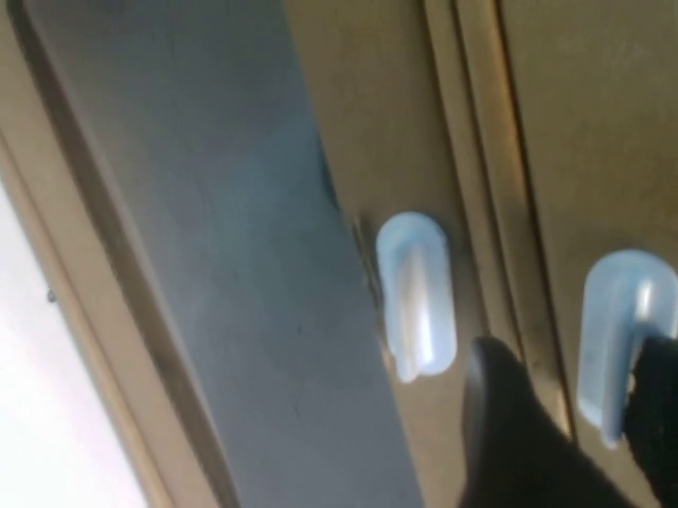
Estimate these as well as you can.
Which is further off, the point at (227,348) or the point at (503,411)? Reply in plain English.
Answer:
Of the point at (227,348) and the point at (503,411), the one sitting further away is the point at (227,348).
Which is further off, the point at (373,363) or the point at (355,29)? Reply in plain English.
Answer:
Of the point at (373,363) and the point at (355,29), the one sitting further away is the point at (373,363).
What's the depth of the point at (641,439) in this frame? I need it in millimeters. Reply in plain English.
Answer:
Relative to the camera, the point at (641,439) sits at a depth of 115 mm.
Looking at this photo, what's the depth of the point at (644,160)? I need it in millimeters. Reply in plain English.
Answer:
From where the picture was taken, the point at (644,160) is about 105 mm away.
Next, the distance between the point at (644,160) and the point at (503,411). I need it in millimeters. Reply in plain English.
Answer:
A straight line from the point at (644,160) to the point at (503,411) would be 50 mm long.
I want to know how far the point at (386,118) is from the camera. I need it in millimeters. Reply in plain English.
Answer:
The z-distance from the camera to the point at (386,118) is 125 mm.
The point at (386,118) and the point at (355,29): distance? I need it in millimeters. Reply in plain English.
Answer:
From the point at (386,118) to the point at (355,29) it is 17 mm.
